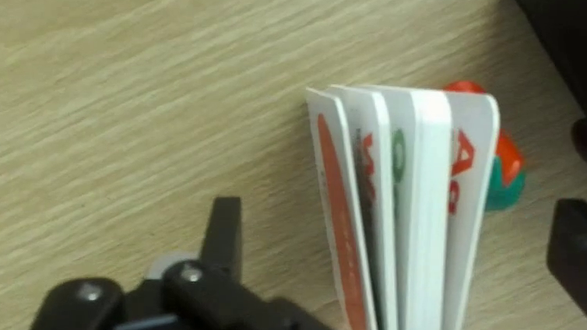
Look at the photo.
Measured from the camera, the upright red-marked book seen at (430, 217) is 0.158 m away.
Between pixel (172, 289) and pixel (103, 54), the one that comes first in depth is pixel (172, 289).
The z-distance from the camera to pixel (74, 81) is 0.220 m.
Judging by eye, pixel (445, 43) is 0.229 m from the camera.
The distance separating pixel (172, 289) and the upright red-marked book seen at (430, 217) is roughly 0.078 m.
The distance from the camera to pixel (573, 75) is 0.225 m.
